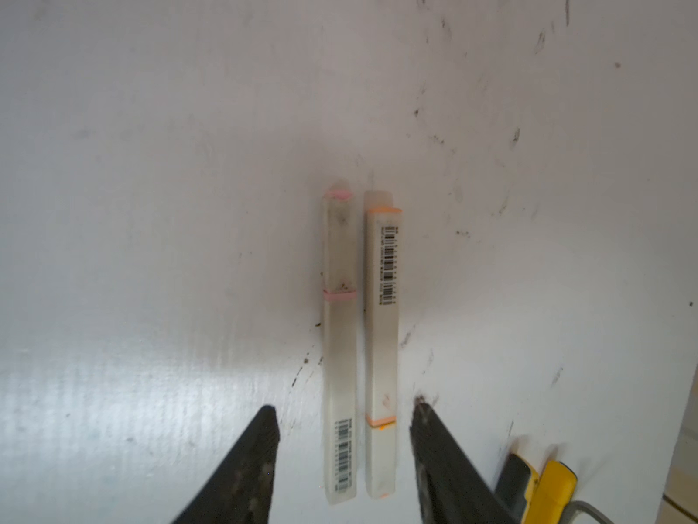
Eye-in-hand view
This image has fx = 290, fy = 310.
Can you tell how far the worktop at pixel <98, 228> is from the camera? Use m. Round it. It's 0.10 m away.
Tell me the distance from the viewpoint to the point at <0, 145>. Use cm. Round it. The camera is 9 cm from the point at <0, 145>.
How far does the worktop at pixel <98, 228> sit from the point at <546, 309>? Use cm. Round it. The distance is about 22 cm.
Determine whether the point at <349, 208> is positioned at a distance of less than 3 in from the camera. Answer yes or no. no
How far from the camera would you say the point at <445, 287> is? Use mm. Depth: 152 mm.
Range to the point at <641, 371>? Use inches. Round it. Roughly 9 in from the viewpoint.
